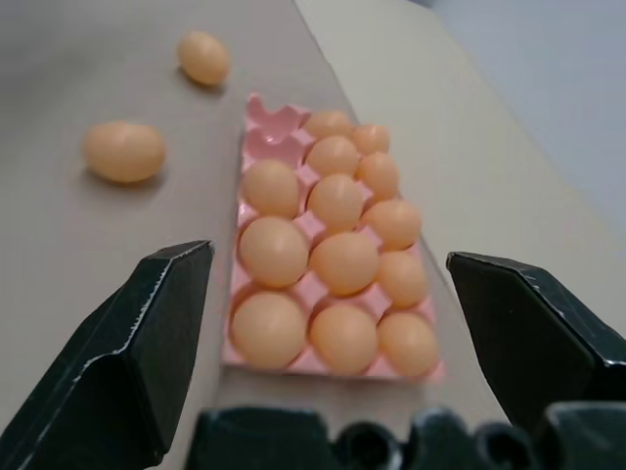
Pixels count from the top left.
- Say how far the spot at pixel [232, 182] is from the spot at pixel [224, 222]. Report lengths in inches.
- 1.6in
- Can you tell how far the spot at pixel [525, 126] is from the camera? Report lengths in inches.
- 24.3in
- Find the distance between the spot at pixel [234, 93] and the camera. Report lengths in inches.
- 14.5in
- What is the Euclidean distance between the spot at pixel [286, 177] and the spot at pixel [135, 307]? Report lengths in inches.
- 8.0in
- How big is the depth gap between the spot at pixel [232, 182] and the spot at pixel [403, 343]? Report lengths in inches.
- 3.0in
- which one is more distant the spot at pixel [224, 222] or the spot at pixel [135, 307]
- the spot at pixel [224, 222]
